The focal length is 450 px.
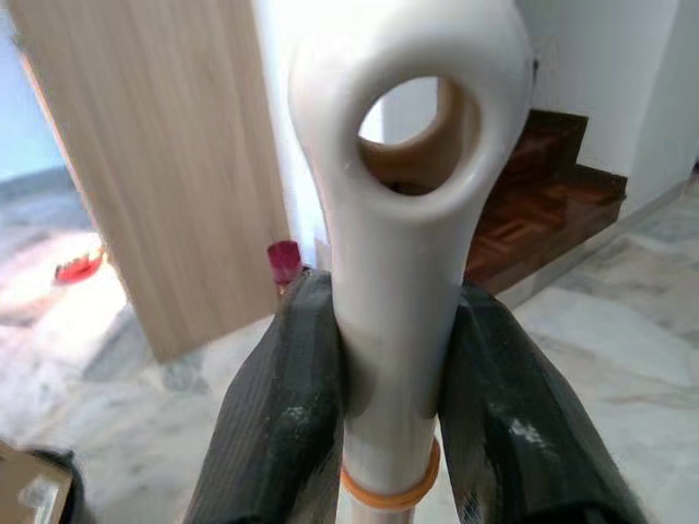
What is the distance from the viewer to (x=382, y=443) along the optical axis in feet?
0.287

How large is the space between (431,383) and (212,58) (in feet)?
3.449

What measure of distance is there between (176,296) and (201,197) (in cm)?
28.1

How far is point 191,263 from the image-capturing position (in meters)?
1.156

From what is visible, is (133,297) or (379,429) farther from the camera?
(133,297)

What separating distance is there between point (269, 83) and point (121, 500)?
95.5 centimetres

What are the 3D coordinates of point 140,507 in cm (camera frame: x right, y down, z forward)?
(-42.9, 48.8, 87.6)

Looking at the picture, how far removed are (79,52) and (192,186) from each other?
0.338m

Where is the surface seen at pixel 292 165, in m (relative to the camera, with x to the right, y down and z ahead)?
(-0.160, -0.238, 1.108)

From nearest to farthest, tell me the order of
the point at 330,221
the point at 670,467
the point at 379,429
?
1. the point at 330,221
2. the point at 379,429
3. the point at 670,467

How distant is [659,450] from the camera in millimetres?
897

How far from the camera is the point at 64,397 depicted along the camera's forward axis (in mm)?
1156

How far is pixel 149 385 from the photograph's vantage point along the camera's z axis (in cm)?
117.1

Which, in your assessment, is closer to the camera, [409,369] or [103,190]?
[409,369]

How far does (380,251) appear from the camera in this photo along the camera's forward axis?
2.41 inches

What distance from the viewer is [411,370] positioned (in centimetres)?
7.4

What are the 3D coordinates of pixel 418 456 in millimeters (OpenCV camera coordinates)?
(13, 42, 94)

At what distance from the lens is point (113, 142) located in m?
0.929

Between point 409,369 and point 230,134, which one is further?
point 230,134

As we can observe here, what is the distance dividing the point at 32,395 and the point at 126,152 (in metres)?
0.730

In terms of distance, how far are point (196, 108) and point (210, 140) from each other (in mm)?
78

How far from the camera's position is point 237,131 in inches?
42.06

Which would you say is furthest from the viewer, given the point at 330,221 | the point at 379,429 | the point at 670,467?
the point at 670,467
